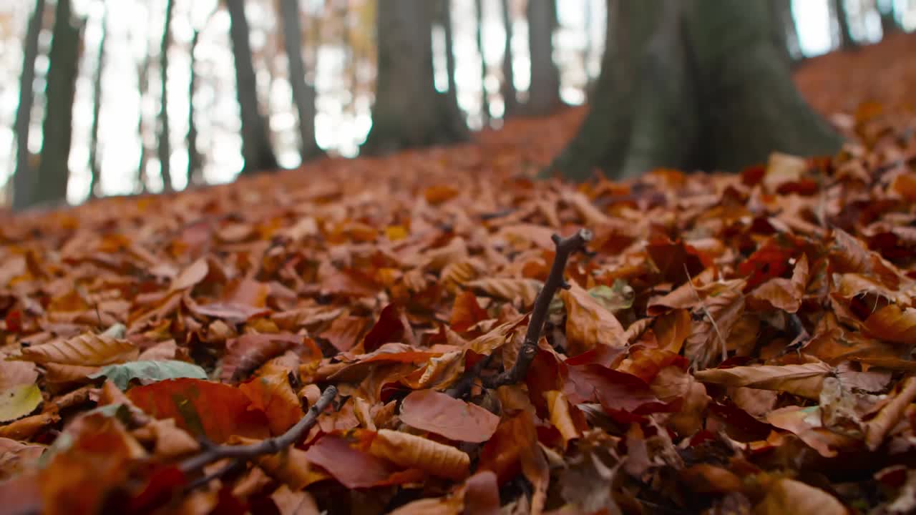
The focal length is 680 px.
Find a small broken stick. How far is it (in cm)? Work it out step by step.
Position in the image: (535, 319)
Endpoints: (461, 396), (586, 229)
Size in the image = sqrt((586 - 461)^2 + (396 - 229)^2) = 209 px
Actual size: about 10.9 cm
Depth = focal length * actual size / size in the image = 680 * 10.9 / 209 = 35.5 cm
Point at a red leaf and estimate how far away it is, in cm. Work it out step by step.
Position in the image: (202, 408)
Endpoints: (129, 390), (267, 424)
Size in the image = sqrt((267 - 129)^2 + (424 - 390)^2) = 142 px
Actual size: about 7.5 cm
Depth = focal length * actual size / size in the image = 680 * 7.5 / 142 = 35.9 cm
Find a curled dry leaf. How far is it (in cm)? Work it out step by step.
Position in the image: (772, 377)
Endpoints: (693, 375), (829, 373)
Size in the image = sqrt((829 - 693)^2 + (375 - 373)^2) = 136 px
Actual size: about 7.5 cm
Depth = focal length * actual size / size in the image = 680 * 7.5 / 136 = 37.5 cm
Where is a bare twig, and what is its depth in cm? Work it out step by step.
Position in the image: (263, 444)
Endpoints: (184, 472), (336, 395)
Size in the image = sqrt((336 - 184)^2 + (472 - 395)^2) = 170 px
Actual size: about 8.0 cm
Depth = focal length * actual size / size in the image = 680 * 8.0 / 170 = 32.0 cm
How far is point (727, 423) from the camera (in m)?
0.367
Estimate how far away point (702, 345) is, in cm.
43.1
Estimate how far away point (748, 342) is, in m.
0.438
